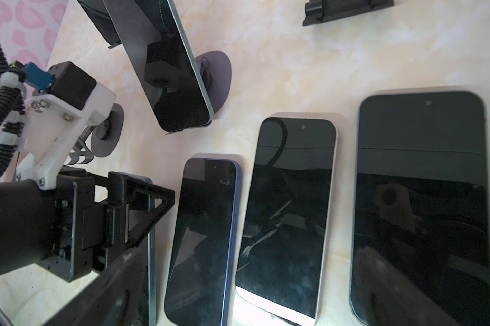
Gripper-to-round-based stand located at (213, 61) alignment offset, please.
3.8 cm to the left, 2.9 cm up
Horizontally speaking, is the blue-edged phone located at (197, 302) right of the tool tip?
no
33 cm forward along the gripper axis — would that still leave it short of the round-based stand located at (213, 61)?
no
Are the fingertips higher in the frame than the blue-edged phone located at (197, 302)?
yes
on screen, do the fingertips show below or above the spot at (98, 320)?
above
